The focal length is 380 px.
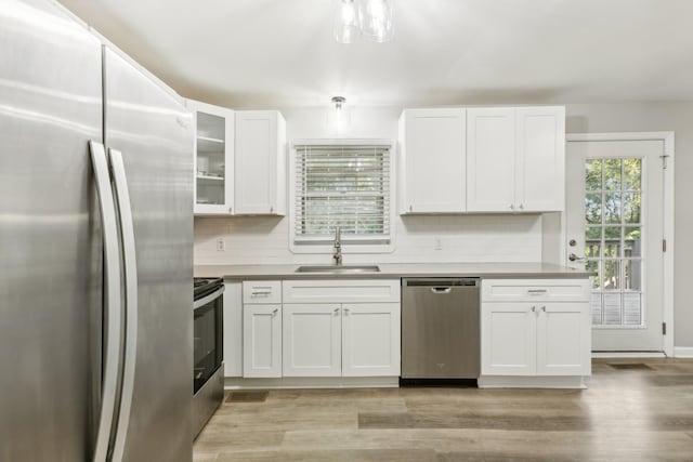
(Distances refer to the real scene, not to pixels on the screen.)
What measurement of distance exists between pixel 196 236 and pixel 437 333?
229 centimetres

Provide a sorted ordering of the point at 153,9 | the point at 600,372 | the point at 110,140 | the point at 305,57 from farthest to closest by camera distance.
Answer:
the point at 600,372
the point at 305,57
the point at 153,9
the point at 110,140

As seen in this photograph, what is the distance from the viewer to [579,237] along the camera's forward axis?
3578 millimetres

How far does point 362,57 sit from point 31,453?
2650 mm

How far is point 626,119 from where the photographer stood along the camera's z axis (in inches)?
141

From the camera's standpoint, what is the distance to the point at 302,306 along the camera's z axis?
2877 mm

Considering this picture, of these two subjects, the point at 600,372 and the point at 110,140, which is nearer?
the point at 110,140

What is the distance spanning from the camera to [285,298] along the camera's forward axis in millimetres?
2883

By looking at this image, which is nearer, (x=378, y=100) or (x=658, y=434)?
(x=658, y=434)

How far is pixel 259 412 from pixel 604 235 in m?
3.39

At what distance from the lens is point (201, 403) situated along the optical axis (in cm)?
230

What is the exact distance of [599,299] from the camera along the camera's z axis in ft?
11.9

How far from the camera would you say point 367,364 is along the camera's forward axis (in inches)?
113

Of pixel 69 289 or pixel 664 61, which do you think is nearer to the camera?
pixel 69 289

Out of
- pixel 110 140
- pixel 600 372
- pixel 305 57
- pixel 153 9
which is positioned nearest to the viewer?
pixel 110 140

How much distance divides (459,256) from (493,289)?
73cm

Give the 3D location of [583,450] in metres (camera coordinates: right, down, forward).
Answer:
(1.28, 1.19, 2.07)

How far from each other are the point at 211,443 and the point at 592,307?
135 inches

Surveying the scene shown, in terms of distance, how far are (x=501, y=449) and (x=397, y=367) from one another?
0.92 m

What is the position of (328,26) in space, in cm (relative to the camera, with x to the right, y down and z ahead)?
(-11, -122, 228)

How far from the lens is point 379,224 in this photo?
3613 mm

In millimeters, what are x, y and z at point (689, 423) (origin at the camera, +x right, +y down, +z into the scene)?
(2099, 1181, 2350)

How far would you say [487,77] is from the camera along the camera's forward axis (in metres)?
3.02
